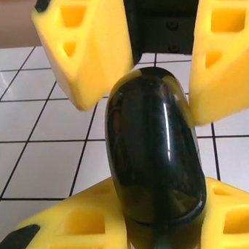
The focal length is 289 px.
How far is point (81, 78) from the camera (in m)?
0.091
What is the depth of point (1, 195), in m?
0.399
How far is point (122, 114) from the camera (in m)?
0.065
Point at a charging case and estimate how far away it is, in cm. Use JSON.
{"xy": [155, 161], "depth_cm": 5.9}
